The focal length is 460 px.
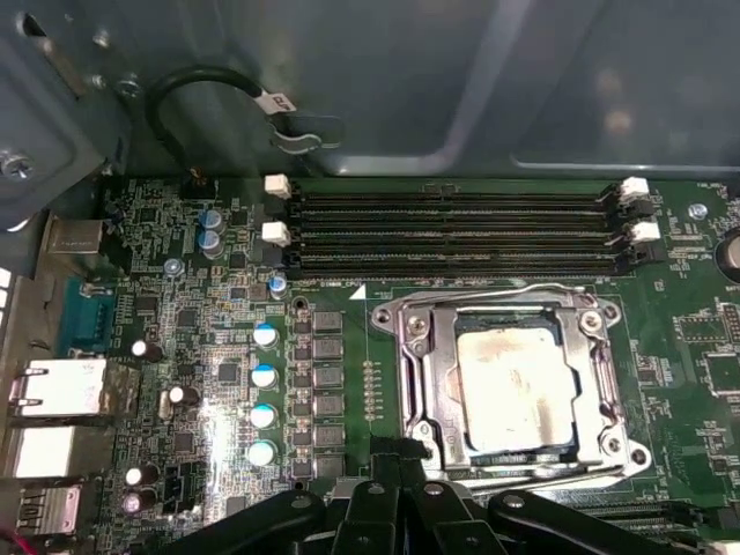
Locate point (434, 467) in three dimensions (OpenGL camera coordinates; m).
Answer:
(0.023, -0.065, -0.161)

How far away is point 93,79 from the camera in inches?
5.24

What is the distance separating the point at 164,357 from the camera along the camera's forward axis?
172mm

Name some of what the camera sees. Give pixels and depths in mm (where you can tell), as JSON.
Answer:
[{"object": "black cable", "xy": [216, 74]}, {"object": "motherboard socket", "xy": [419, 347], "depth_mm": 176}, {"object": "cpu", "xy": [516, 389], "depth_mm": 170}]

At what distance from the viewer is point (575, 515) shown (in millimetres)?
102

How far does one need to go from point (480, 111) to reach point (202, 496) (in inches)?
6.69

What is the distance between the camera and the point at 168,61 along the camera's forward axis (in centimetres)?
14.0

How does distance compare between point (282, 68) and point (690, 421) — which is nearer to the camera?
point (282, 68)

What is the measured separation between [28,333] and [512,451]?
0.17 metres

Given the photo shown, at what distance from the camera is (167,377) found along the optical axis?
0.17 m

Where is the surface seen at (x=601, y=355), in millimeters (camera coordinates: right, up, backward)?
(92, -28, -179)

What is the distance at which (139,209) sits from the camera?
19.1 centimetres

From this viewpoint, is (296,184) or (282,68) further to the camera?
(296,184)

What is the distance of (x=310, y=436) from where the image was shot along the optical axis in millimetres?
166

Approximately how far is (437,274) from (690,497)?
0.13 m

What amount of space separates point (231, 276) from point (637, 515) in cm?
17.7

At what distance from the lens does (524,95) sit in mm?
160

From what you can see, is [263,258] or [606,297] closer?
[263,258]
